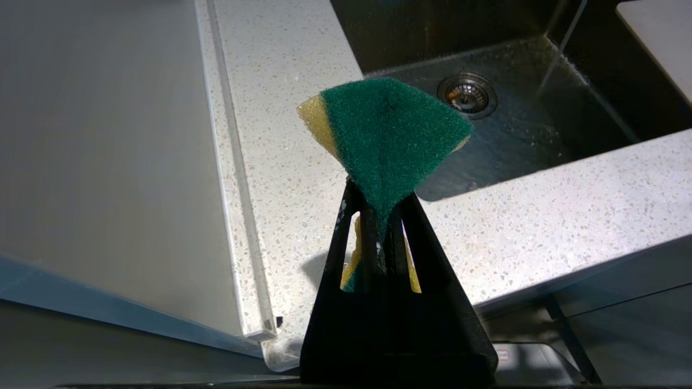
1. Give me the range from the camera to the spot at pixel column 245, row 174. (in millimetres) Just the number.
260
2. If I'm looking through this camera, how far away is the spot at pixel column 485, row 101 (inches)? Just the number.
22.4
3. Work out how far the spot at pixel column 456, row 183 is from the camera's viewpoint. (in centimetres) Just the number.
49.6
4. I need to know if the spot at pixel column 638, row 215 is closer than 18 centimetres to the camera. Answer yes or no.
No
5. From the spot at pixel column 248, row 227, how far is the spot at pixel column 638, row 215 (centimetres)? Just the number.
29.7
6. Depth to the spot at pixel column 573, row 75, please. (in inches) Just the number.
24.0
